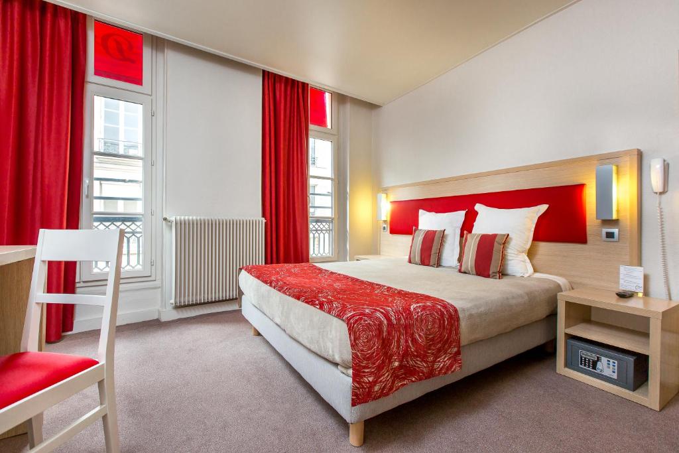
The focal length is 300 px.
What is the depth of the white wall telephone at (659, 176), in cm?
196.7
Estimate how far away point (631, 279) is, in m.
2.008
